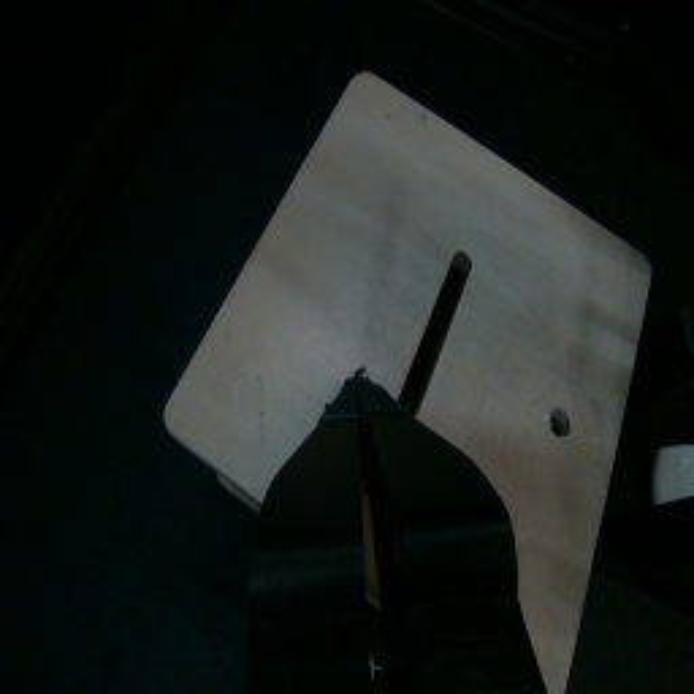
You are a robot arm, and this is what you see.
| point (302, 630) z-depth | 7.1 cm. |
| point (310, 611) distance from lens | 7.1 cm. |
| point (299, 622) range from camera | 7.1 cm. |
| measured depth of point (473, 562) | 7.5 cm. |
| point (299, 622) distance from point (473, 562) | 3.1 cm. |
